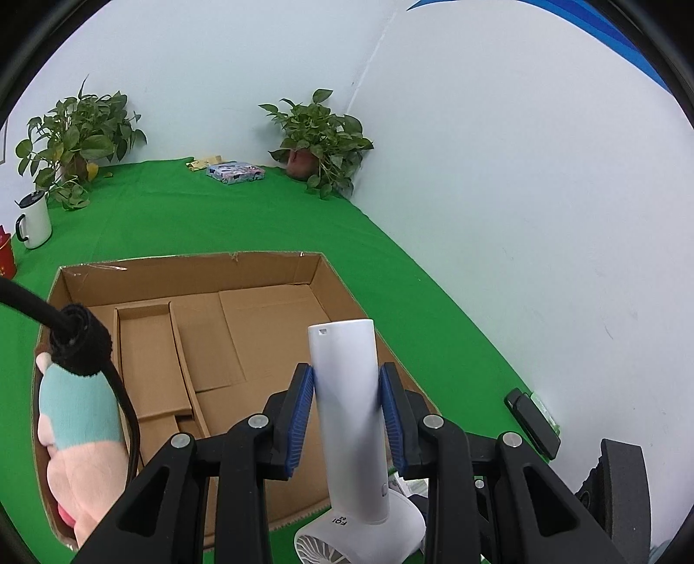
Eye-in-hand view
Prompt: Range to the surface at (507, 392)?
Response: Looks like 56.7 centimetres.

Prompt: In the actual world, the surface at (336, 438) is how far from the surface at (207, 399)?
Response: roughly 29.2 centimetres

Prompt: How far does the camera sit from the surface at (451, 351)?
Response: About 61.6 centimetres from the camera.

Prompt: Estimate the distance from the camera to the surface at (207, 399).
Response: It's about 31.6 centimetres away.

